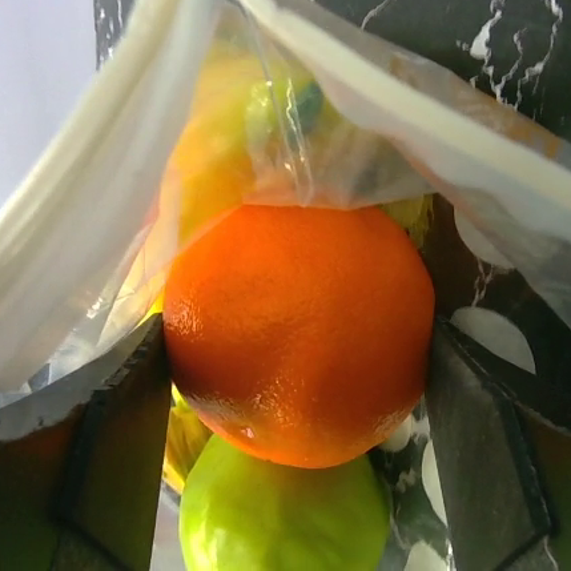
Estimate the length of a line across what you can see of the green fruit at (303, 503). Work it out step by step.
Actual size ≈ 7.2 cm
Edges: (181, 503), (387, 503)
Apparent size = 387 - 181 = 206 px
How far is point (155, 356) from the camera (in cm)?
11.7
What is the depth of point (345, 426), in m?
0.118
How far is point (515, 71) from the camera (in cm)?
12.2
